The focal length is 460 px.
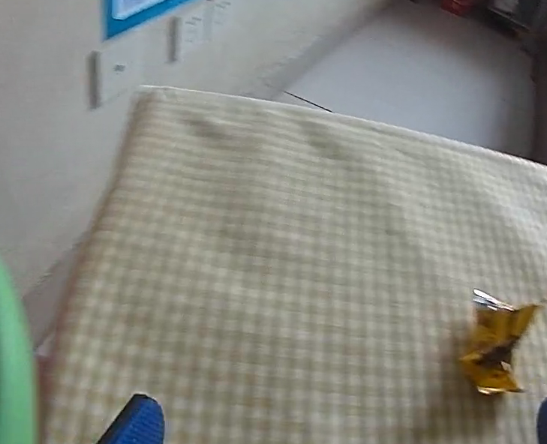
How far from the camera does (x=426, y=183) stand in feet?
1.199

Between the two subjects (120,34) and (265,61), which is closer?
(120,34)

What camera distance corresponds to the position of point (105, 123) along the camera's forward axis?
2.148 ft

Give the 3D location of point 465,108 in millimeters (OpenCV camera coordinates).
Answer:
(620, -390, 1406)

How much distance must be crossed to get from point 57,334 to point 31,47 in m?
0.376

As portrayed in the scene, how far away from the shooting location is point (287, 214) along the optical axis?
0.317m

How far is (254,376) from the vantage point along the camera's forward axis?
0.235m

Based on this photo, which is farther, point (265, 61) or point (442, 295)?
point (265, 61)

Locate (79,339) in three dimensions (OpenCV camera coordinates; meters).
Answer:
(-0.107, 0.060, 0.231)

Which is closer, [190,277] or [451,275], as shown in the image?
[190,277]

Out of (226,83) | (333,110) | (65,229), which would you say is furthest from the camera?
(333,110)

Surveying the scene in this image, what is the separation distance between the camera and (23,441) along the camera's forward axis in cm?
17.0

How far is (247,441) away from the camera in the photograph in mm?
211

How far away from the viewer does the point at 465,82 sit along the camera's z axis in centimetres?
154.3

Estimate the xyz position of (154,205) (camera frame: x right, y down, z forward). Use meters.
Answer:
(-0.080, -0.012, 0.304)

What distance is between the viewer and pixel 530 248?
33.3 centimetres

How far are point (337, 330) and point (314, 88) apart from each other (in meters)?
1.129

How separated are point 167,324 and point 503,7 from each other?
2396mm

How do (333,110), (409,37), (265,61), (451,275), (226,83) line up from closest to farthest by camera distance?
1. (451,275)
2. (226,83)
3. (265,61)
4. (333,110)
5. (409,37)

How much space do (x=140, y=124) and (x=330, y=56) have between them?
47.86 inches

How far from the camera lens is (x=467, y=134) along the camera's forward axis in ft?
4.264

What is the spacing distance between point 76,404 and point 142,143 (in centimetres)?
20.3

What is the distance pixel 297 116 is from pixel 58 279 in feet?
1.662
